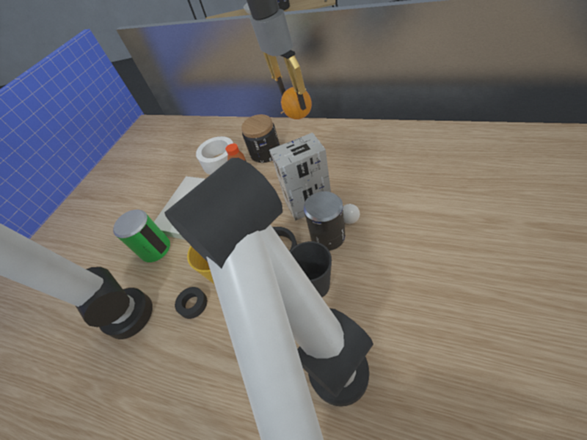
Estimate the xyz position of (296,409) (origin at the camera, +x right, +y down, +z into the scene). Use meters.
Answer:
(0.002, 0.164, 0.271)

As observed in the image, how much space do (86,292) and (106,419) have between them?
0.221 m

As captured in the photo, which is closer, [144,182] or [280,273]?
[280,273]

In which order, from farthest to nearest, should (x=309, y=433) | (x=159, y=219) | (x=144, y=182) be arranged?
(x=144, y=182) > (x=159, y=219) > (x=309, y=433)

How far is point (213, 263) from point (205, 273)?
0.298 meters

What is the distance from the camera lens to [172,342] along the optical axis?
593 mm

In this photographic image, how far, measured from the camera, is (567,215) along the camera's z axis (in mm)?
604

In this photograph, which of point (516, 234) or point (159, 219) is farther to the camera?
point (159, 219)

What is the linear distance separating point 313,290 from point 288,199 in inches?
13.48

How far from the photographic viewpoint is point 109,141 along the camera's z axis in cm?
103.4

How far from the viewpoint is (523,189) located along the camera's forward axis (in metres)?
0.658

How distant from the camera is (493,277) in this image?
0.558m

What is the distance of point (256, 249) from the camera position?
10.73 inches

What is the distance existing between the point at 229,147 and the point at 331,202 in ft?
1.034

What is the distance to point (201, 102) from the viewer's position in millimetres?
1173

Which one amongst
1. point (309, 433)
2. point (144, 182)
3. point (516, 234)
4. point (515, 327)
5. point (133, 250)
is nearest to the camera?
point (309, 433)

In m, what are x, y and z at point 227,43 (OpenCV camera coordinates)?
(-0.203, -0.540, 0.958)

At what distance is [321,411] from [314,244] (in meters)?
0.262

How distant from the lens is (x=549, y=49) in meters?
0.741

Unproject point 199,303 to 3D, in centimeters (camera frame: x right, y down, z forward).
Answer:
(-18.2, 16.2, 61.1)

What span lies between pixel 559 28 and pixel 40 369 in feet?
4.298

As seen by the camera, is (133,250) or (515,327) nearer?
(515,327)

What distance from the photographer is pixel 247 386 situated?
27.7cm
